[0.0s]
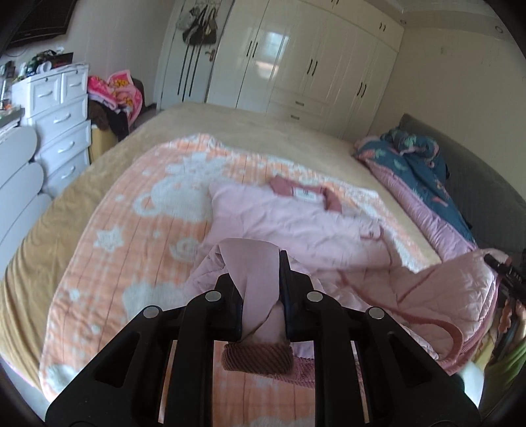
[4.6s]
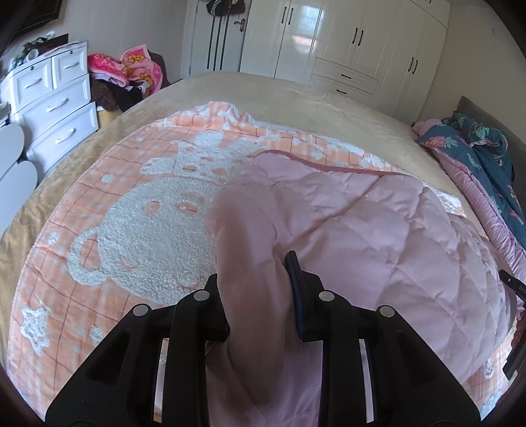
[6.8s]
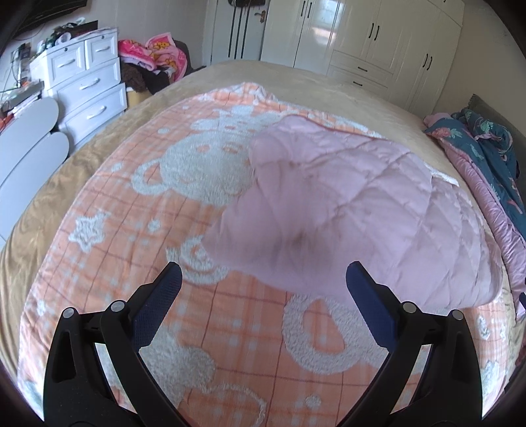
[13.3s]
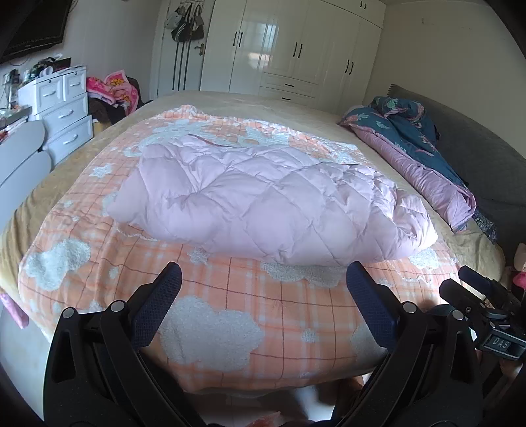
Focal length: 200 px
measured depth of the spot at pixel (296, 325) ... 239 millimetres
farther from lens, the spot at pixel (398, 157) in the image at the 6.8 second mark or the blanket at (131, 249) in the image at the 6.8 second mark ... the spot at pixel (398, 157) in the image at the 6.8 second mark
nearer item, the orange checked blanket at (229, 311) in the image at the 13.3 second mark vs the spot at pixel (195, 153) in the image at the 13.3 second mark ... the orange checked blanket at (229, 311) in the image at the 13.3 second mark
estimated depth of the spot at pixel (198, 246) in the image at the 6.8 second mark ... 231 millimetres
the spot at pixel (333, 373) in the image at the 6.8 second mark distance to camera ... 139 millimetres
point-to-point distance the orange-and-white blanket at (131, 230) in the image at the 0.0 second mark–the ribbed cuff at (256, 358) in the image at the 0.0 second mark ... 391 millimetres
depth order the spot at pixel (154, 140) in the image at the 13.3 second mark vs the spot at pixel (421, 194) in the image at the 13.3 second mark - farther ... the spot at pixel (421, 194) in the image at the 13.3 second mark
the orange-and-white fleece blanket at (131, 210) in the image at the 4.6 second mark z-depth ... 231 millimetres
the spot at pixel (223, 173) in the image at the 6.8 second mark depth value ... 319 millimetres
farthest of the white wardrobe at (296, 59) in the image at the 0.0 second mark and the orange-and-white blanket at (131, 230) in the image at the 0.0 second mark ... the white wardrobe
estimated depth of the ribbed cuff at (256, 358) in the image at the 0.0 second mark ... 65 millimetres
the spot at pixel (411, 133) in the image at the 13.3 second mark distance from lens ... 1014 millimetres
